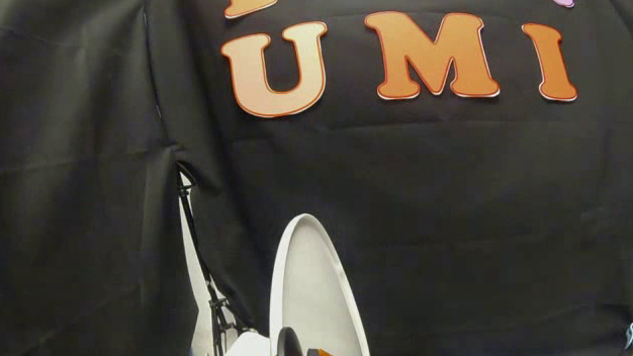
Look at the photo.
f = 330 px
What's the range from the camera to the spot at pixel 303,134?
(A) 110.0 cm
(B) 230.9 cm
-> A
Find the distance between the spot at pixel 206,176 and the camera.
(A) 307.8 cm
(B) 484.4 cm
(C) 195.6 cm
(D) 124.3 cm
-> D
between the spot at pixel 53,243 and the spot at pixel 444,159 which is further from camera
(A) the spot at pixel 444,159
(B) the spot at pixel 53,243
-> A
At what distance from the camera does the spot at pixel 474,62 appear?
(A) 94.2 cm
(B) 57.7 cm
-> A
